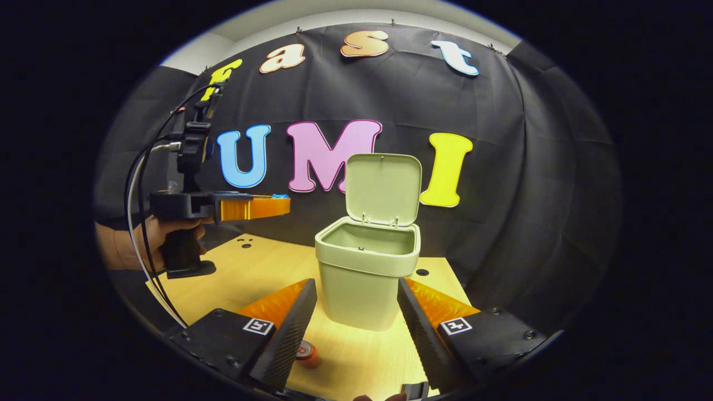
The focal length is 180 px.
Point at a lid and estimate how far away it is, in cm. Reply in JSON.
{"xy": [382, 174], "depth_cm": 43.3}
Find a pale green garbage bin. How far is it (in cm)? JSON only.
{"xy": [367, 245], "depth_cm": 51.7}
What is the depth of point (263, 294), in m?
0.454
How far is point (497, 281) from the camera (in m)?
0.508
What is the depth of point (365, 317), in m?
0.336
